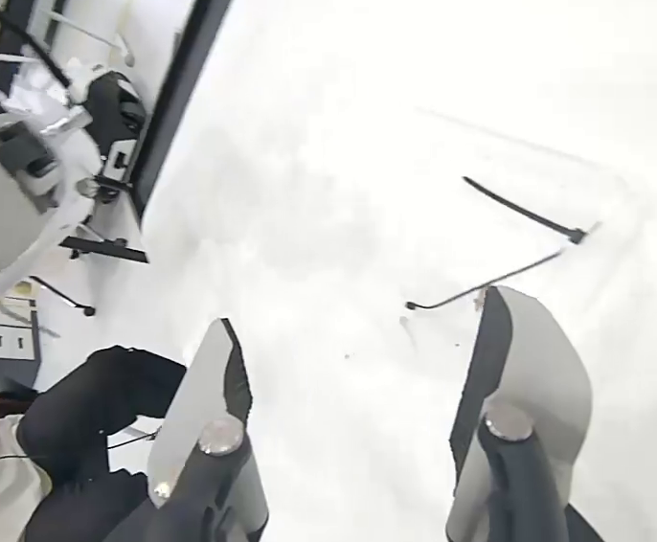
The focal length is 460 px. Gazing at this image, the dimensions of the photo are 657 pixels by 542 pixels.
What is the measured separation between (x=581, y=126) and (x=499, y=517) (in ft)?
0.583

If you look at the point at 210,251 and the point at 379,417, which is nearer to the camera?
the point at 379,417

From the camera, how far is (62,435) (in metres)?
0.918

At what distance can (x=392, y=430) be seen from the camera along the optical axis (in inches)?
9.43

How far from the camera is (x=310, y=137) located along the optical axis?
1.094 feet

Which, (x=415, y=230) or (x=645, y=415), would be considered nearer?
(x=645, y=415)

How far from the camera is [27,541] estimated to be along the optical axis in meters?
0.874

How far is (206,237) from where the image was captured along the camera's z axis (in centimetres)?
42.7

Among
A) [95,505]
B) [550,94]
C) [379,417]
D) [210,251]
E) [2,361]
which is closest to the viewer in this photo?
[550,94]

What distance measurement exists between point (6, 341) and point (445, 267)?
111.07 inches

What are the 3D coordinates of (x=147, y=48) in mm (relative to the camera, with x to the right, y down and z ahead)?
(-869, -1043, 2269)

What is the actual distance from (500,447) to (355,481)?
0.199m

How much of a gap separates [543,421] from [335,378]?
20.4 centimetres

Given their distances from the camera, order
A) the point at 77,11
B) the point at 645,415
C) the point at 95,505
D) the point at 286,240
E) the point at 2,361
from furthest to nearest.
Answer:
the point at 77,11 > the point at 2,361 > the point at 95,505 > the point at 286,240 > the point at 645,415

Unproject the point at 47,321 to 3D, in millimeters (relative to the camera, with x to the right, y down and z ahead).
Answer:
(-1510, 286, 2554)

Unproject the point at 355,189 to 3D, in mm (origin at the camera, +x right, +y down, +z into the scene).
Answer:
(16, -48, 289)

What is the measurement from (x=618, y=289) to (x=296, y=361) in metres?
0.201

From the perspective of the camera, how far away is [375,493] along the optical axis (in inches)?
9.48

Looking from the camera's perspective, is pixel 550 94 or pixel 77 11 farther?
pixel 77 11

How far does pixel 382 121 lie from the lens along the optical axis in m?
0.282

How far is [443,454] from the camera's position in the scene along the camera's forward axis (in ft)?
0.700

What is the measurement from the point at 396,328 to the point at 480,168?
0.095 meters

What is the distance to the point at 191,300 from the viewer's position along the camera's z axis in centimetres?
43.0
